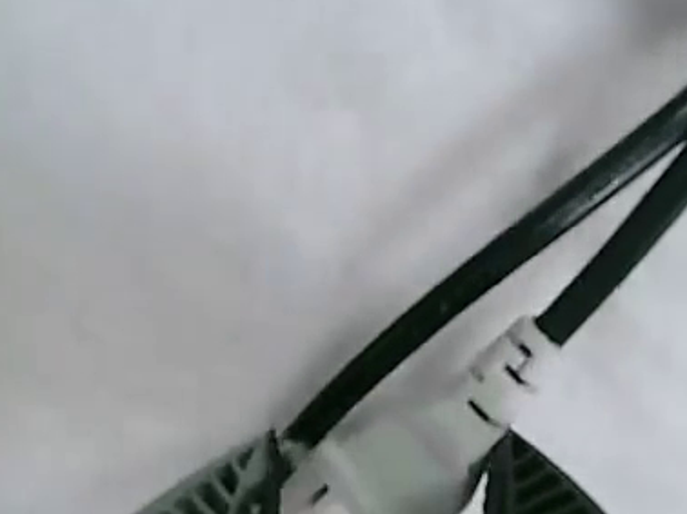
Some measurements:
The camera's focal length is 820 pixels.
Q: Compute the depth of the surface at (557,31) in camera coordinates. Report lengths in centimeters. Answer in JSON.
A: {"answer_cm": 12.9}
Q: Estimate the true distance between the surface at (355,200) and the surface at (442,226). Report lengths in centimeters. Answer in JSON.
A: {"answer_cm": 1.5}
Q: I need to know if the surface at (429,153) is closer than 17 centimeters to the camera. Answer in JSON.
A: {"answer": true}
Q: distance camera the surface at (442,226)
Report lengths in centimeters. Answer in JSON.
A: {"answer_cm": 13.6}
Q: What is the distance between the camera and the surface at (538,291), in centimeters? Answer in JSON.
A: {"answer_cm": 14.1}
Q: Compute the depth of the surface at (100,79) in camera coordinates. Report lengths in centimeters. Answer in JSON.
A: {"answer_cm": 13.2}
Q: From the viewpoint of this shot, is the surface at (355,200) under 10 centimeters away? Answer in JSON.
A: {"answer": false}
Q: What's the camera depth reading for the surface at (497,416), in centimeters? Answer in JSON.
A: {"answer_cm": 12.4}
